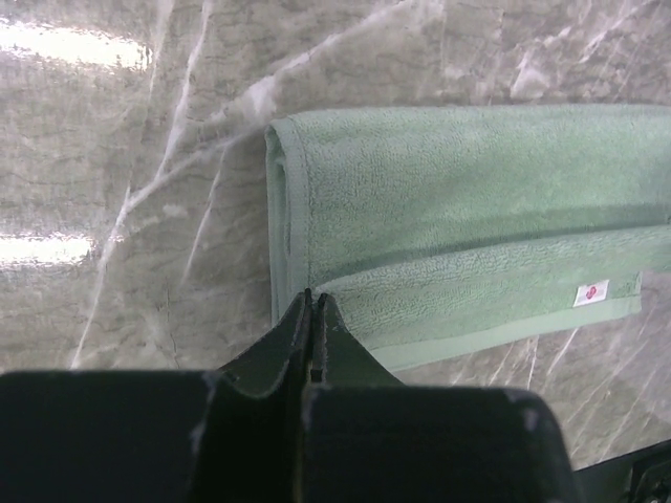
Query: I'd like to know how much farther the spot at [510, 378] is than the spot at [505, 180] from where the camera is. Reply in plain English.
Result: Along the optical axis, the spot at [510, 378] lies beyond the spot at [505, 180] by 69 mm.
Query: I'd like to know how much farther the spot at [664, 336] is than the spot at [156, 326] from where the camera is. Reply in plain English.
Result: Along the optical axis, the spot at [664, 336] lies beyond the spot at [156, 326] by 160 mm.
Query: I'd like to know how much farther the spot at [482, 318] is than the spot at [294, 88] from where the camera is. Reply in plain English.
Result: Along the optical axis, the spot at [482, 318] lies beyond the spot at [294, 88] by 68 mm.
Query: Guess how far the spot at [346, 247] is from the lens. Reply in plain English.
Result: The distance between the lens and the spot at [346, 247] is 181 mm.
Query: distance the spot at [156, 326] and the spot at [482, 318]
Reply in plain English.
Result: The segment joining the spot at [156, 326] and the spot at [482, 318] has a length of 170 mm.
